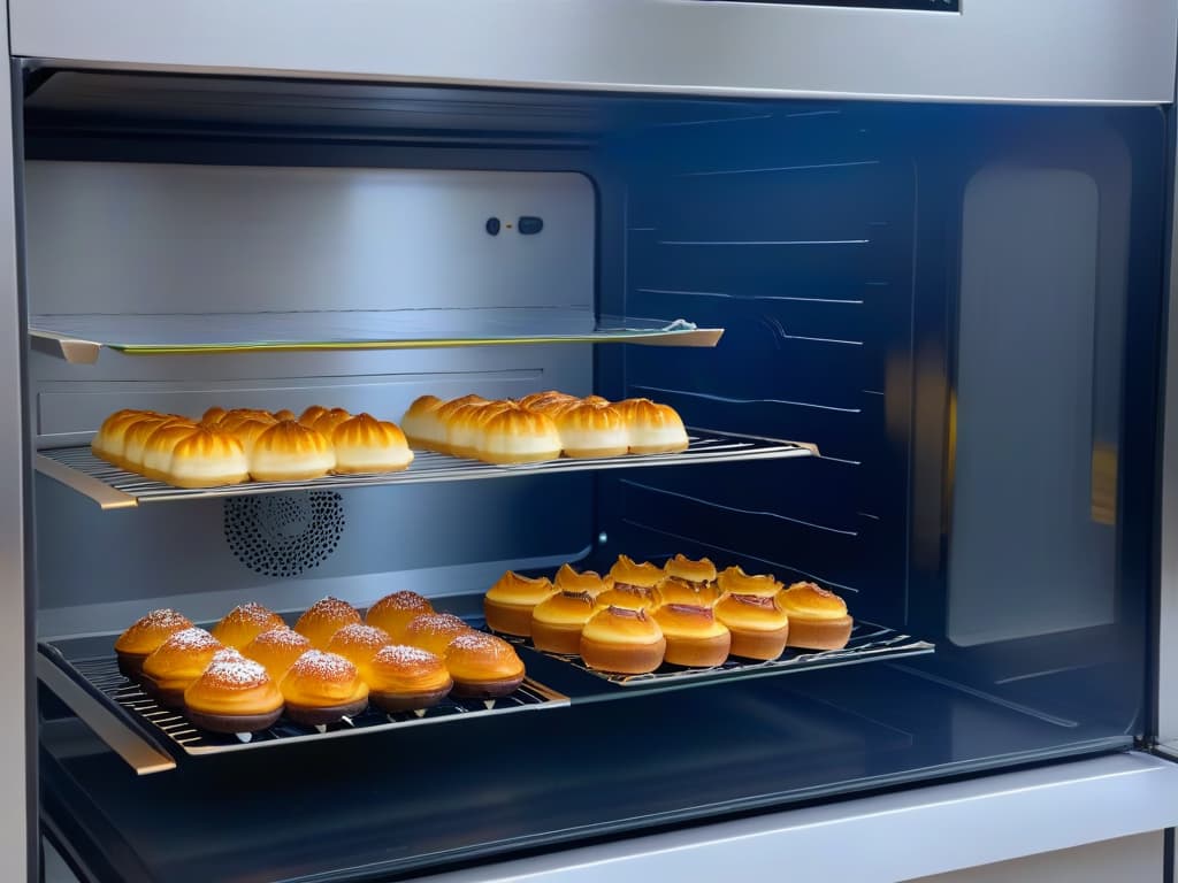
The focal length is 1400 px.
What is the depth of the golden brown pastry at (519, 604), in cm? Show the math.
Opposite edges: (544, 577), (510, 637)
True size ≈ 7.7 cm
Apparent size = √((544 − 510)² + (637 − 577)²) = 69 px
Distance from the camera = focal length × true size / apparent size = 1400 × 7.7 / 69 = 156.2 cm
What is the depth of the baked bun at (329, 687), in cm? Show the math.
Opposite edges: (279, 686), (368, 687)
True size ≈ 7.9 cm
Apparent size = √((368 − 279)² + (687 − 686)²) = 89 px
Distance from the camera = focal length × true size / apparent size = 1400 × 7.9 / 89 = 124.3 cm
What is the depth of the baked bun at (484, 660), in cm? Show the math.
Opposite edges: (444, 663), (524, 663)
True size ≈ 7.7 cm
Apparent size = 524 − 444 = 80 px
Distance from the camera = focal length × true size / apparent size = 1400 × 7.7 / 80 = 134.8 cm
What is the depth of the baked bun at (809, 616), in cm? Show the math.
Opposite edges: (779, 592), (845, 645)
True size ≈ 9.1 cm
Apparent size = √((845 − 779)² + (645 − 592)²) = 85 px
Distance from the camera = focal length × true size / apparent size = 1400 × 9.1 / 85 = 149.9 cm
